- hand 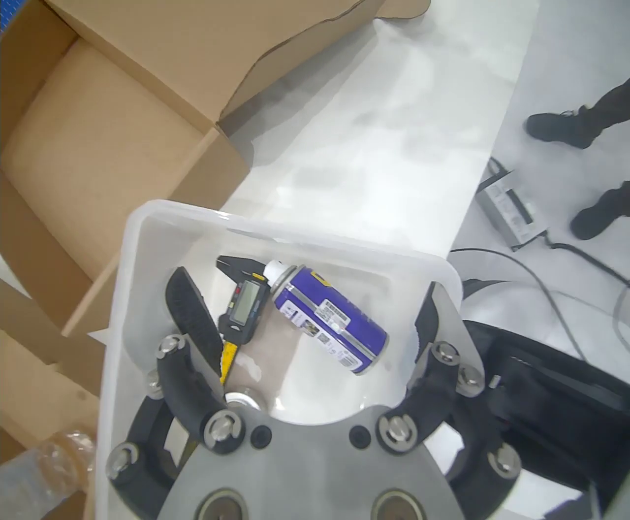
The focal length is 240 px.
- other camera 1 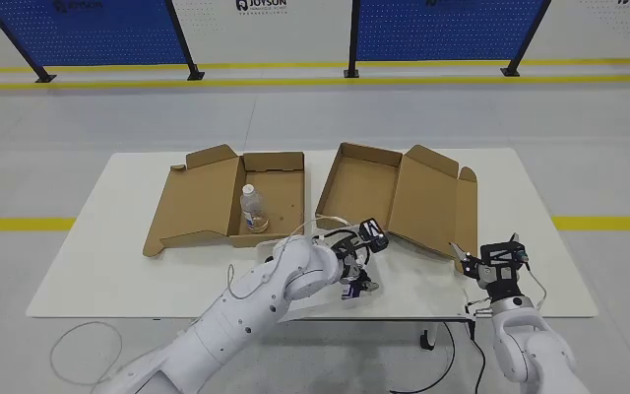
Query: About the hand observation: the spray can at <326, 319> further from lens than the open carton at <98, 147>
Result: no
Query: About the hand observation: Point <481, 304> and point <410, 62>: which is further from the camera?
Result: point <481, 304>
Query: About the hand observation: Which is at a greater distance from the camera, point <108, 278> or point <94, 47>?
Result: point <94, 47>
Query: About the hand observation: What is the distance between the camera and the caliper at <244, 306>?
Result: 21.5 centimeters
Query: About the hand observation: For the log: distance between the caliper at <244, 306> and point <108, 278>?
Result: 10.7 centimeters
